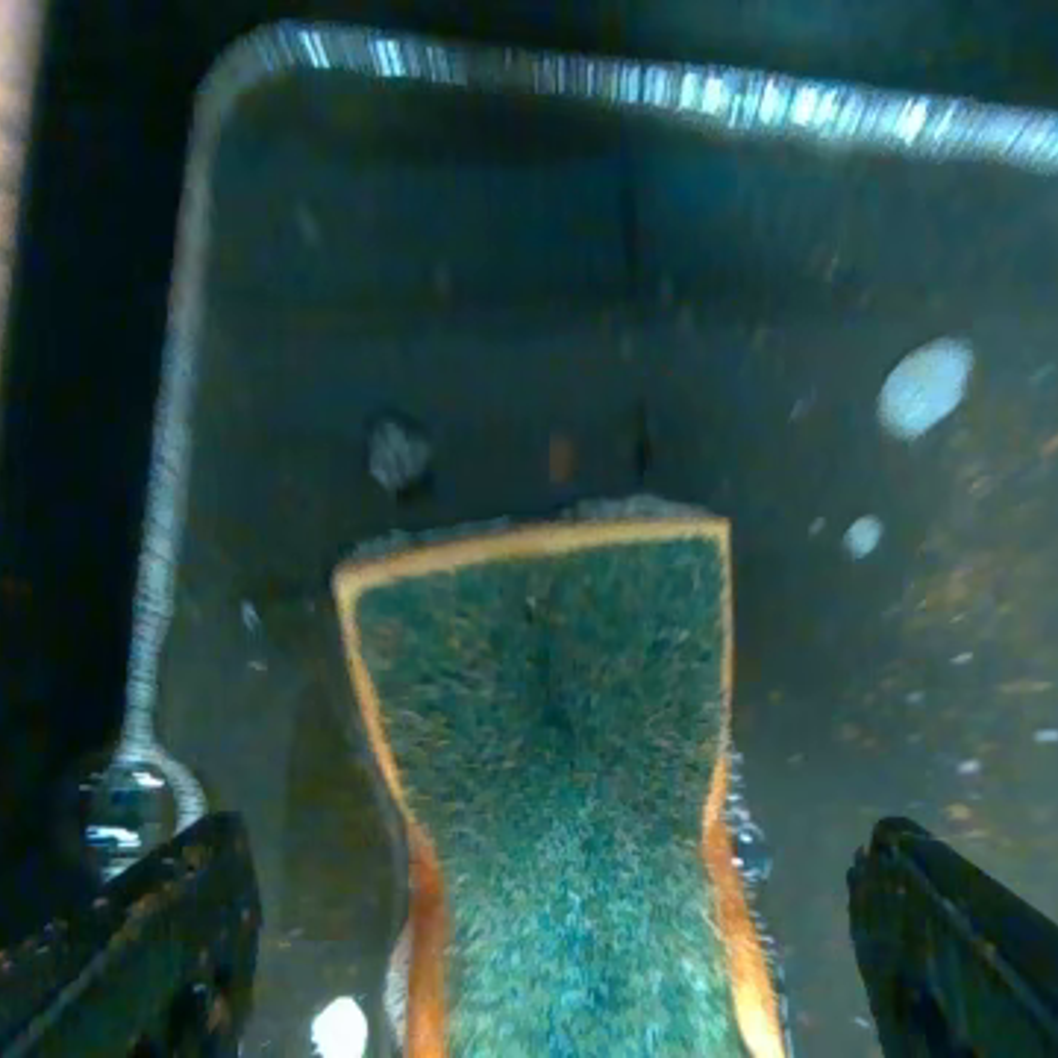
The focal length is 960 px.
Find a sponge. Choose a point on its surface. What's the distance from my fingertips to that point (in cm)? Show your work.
Where the fingertips would meet: at (548, 868), depth ≈ 9.5 cm
Sponge: at (533, 633), depth ≈ 12.4 cm
Ahead = object depth - fingertip depth = 12.4 - 9.5 = 2.9 cm
Right of the fingertips ≈ -0.2 cm
Down from the fingertips ≈ -2.0 cm
Straight-line distance = √(ahead² + right² + down²) = √(2.9² + (-0.2)² + (-2.0)²) = 3.5 cm
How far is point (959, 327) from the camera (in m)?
0.16
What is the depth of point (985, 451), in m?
0.16
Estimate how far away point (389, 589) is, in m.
0.12
